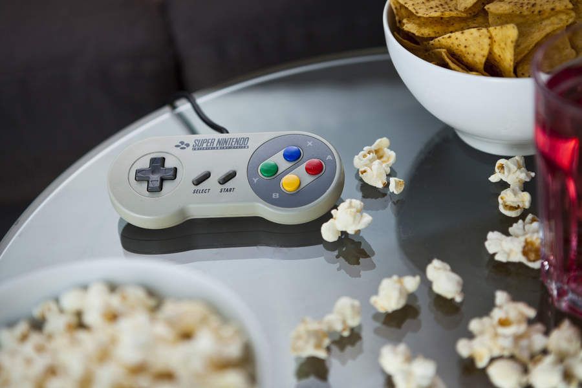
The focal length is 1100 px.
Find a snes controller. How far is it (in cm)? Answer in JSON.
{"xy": [226, 178], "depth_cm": 65.5}
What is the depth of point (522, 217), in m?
0.64
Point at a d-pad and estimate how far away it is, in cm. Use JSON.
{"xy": [156, 174], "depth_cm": 66.1}
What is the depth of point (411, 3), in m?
0.65
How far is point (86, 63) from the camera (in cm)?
96.4
